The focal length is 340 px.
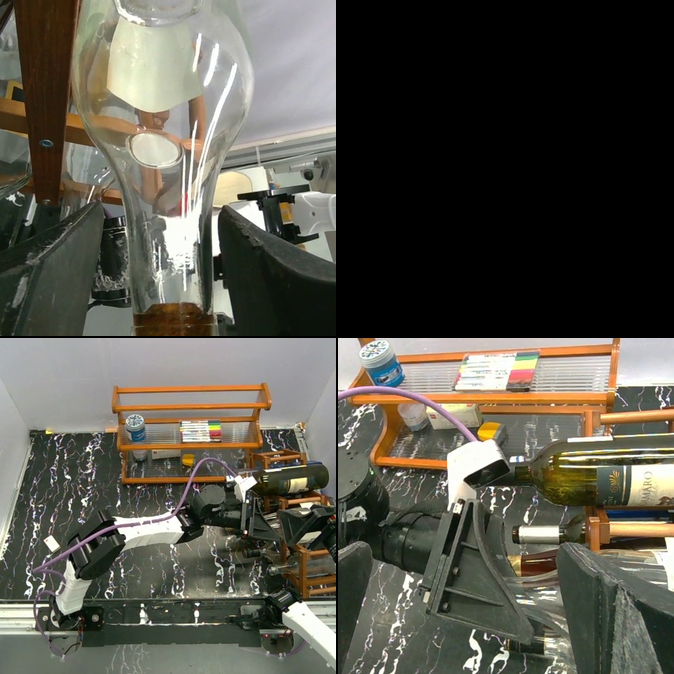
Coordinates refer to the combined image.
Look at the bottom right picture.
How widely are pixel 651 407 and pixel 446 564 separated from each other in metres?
0.623

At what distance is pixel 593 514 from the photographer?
379 millimetres

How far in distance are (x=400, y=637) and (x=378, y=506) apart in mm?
328

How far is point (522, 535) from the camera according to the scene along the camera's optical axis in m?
0.501

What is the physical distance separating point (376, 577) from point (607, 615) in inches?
22.76

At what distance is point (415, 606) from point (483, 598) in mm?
335

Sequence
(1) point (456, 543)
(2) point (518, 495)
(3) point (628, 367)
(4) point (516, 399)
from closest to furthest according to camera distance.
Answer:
(1) point (456, 543) < (4) point (516, 399) < (2) point (518, 495) < (3) point (628, 367)

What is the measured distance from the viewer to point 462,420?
0.735m

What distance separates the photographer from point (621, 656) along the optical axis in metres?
0.087

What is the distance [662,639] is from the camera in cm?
6.9

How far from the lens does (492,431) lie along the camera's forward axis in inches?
27.73

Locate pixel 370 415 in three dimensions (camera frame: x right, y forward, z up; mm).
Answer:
(-358, 876, 239)

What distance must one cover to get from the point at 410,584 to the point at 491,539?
0.985 feet

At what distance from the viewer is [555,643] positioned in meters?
0.406

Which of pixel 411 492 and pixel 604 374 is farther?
pixel 411 492

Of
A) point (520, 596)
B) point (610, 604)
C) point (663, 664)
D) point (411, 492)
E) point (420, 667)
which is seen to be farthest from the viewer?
point (411, 492)

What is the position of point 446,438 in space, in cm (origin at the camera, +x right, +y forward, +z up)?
(-13.6, 77.2, 15.4)

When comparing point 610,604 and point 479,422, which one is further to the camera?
point 479,422

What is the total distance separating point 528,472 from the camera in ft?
1.263

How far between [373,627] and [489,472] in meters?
0.383

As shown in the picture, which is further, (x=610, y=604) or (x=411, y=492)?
(x=411, y=492)

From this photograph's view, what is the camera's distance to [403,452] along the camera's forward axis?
0.774m

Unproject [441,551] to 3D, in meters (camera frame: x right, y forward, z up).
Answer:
(-0.053, 0.277, -0.037)
